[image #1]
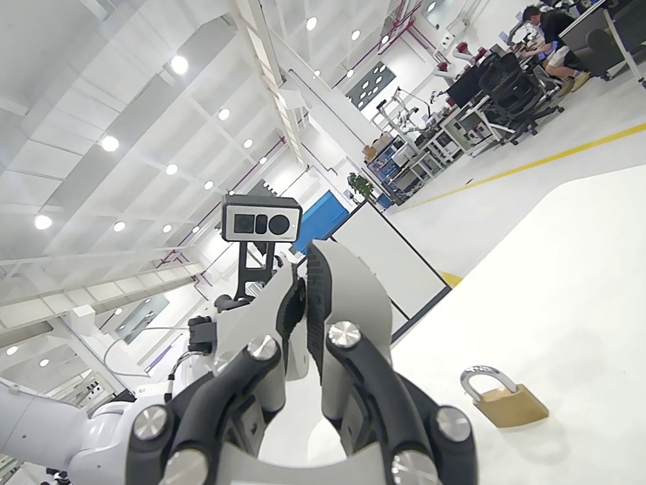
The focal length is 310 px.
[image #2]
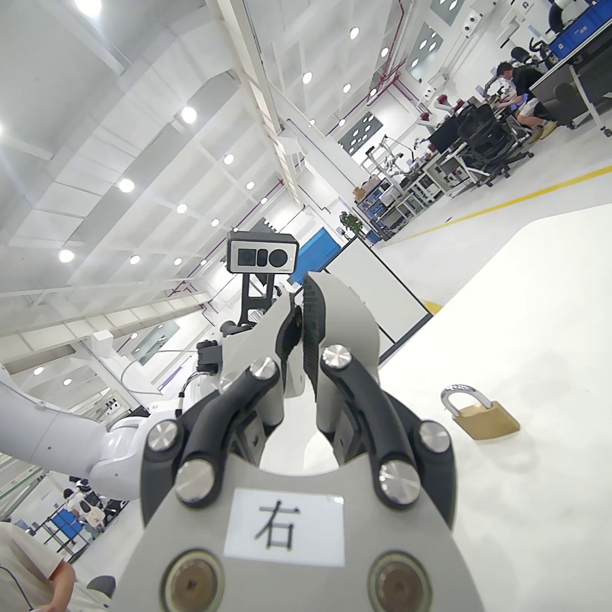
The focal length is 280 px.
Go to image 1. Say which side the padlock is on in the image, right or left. Right
